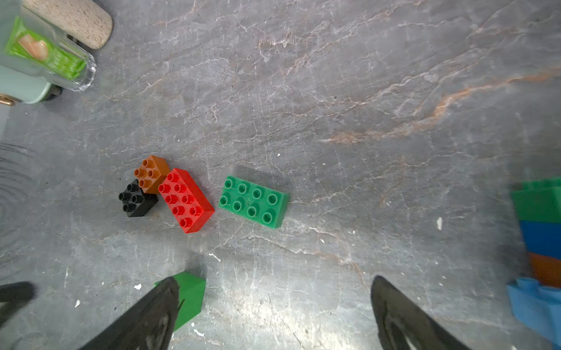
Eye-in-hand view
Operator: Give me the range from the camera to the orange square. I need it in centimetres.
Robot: 23.3 cm or so.
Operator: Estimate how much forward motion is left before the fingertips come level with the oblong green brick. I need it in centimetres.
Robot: About 9.3 cm along the axis.
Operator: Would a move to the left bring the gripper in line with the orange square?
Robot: Yep.
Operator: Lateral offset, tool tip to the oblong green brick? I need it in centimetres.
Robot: 2.1 cm left or so.
